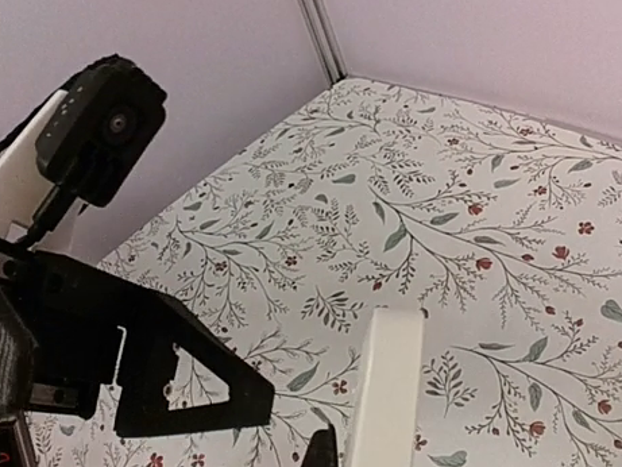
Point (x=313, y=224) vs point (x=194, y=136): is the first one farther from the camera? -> no
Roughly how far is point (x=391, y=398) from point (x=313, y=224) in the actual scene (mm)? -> 457
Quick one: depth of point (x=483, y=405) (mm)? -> 312
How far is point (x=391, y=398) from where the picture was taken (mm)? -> 70
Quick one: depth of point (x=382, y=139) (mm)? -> 602
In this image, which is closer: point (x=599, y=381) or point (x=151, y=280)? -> point (x=599, y=381)
